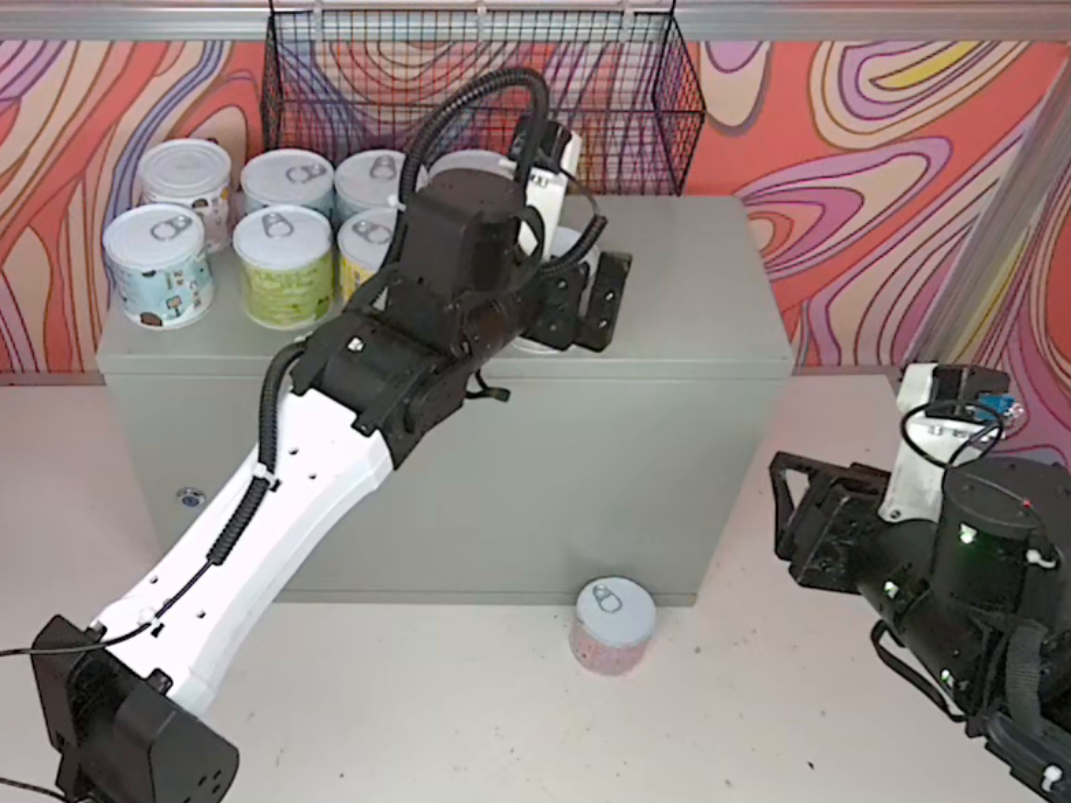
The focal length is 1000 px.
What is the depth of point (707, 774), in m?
0.920
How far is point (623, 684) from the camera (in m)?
0.976
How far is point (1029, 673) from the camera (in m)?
0.459
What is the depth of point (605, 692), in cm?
96.8
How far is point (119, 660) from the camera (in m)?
0.504
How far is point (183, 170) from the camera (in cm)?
81.0
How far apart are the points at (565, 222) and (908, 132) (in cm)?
59.6
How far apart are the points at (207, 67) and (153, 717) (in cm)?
71.7
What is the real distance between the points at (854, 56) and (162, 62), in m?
0.677
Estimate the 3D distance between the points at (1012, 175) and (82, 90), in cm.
96.8
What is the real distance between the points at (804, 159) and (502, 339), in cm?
59.2
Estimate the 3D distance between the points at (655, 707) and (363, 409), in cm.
57.5
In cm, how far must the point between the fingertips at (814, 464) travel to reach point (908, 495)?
9.8
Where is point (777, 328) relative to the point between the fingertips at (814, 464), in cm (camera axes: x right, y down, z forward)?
1.9, -10.7, 11.6
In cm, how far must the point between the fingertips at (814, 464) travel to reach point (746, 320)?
16.6
